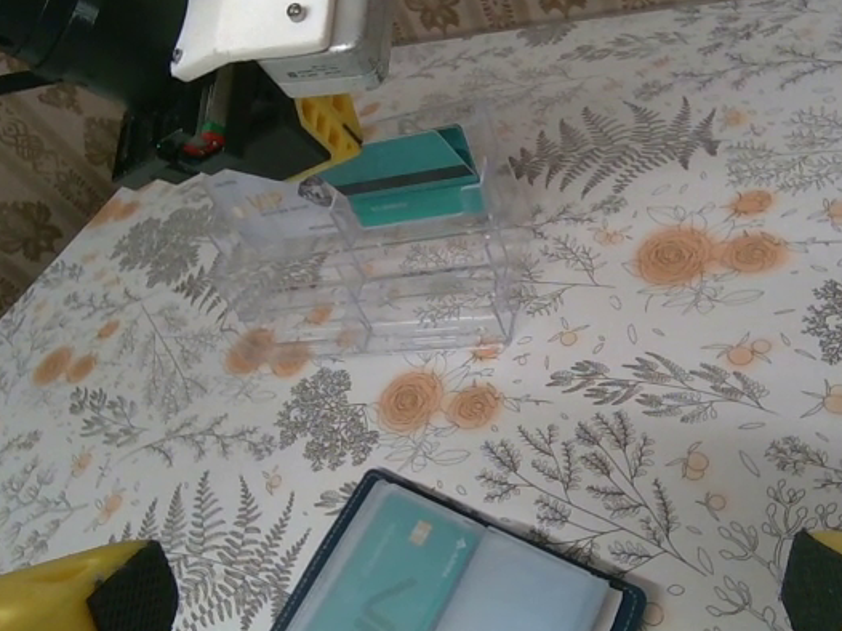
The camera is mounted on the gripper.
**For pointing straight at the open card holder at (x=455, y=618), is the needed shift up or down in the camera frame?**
down

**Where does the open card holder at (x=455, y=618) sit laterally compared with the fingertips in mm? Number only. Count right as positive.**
-8

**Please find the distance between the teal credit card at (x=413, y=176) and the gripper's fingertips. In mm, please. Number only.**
299

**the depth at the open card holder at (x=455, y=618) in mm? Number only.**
266

